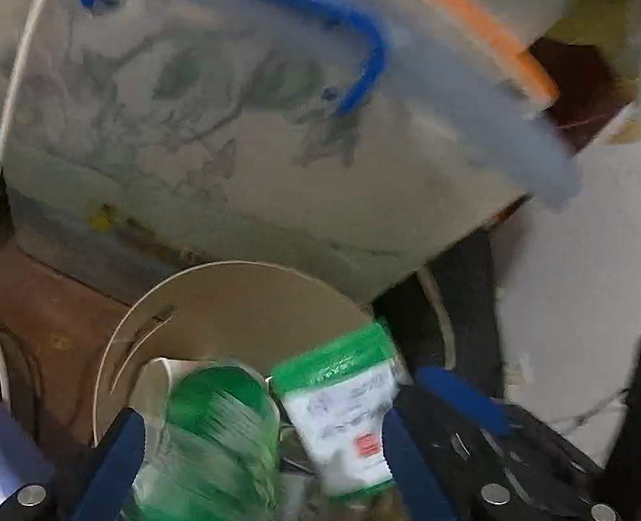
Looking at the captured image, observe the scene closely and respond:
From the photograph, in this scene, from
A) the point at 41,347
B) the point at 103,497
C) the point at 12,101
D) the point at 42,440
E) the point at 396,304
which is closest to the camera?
the point at 103,497

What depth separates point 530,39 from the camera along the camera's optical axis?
0.242m

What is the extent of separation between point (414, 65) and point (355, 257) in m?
0.168

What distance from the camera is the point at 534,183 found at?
23.7 cm

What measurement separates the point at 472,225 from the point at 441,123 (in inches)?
3.78

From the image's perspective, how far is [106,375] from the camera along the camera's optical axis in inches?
7.72

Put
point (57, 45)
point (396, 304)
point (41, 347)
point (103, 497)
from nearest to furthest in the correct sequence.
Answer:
1. point (103, 497)
2. point (57, 45)
3. point (41, 347)
4. point (396, 304)

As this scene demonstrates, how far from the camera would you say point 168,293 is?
24.5cm

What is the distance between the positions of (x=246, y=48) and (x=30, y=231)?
323 millimetres

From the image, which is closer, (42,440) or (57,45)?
(57,45)

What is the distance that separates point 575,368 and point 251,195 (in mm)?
738

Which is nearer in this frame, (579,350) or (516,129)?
(516,129)

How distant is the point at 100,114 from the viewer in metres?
0.236

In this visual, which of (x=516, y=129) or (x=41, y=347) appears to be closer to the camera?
(x=516, y=129)

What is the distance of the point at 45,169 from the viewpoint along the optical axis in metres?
0.280

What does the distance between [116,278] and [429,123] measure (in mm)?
332

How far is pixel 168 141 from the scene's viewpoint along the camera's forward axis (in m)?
0.248

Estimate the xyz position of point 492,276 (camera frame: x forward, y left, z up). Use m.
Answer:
(0.851, -0.386, -0.026)

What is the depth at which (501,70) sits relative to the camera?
0.670ft

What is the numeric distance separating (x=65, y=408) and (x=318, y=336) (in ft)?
0.882

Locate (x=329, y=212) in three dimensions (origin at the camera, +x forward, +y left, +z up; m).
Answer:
(0.279, -0.006, 0.033)

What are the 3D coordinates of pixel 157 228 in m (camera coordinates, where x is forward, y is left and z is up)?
(0.311, 0.131, 0.028)

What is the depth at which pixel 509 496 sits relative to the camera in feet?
0.222
